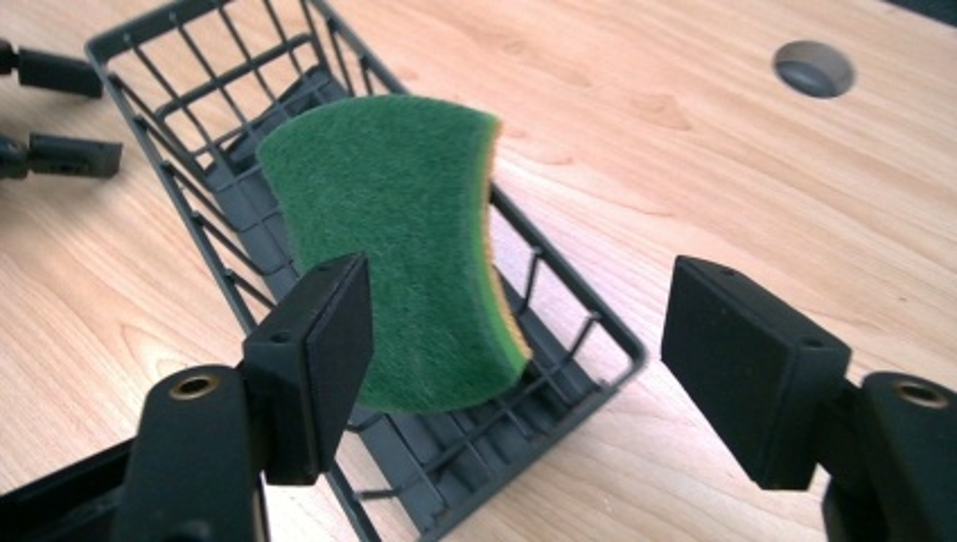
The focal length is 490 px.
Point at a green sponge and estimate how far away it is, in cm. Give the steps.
Location: (378, 163)
Opposite edges: (372, 98), (415, 411)
Span in pixels = sqrt((415 - 372)^2 + (411 - 98)^2) = 316 px
Actual span: about 9.7 cm
Distance = focal length * actual span / span in pixels = 490 * 9.7 / 316 = 15.0 cm
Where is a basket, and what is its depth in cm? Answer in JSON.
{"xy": [195, 93], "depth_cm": 23.9}
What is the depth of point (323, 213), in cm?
15.3
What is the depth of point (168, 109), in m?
0.237
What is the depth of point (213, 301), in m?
0.260
